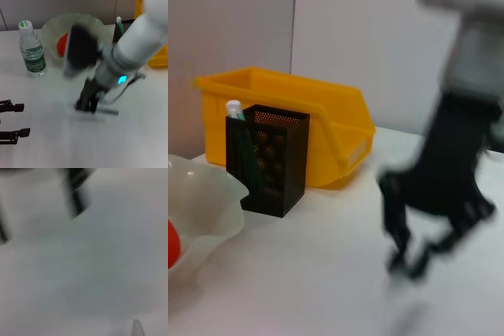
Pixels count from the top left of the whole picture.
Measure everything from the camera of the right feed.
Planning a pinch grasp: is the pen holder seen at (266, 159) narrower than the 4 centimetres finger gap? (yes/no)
No.
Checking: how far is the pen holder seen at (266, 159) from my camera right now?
About 47.2 centimetres.
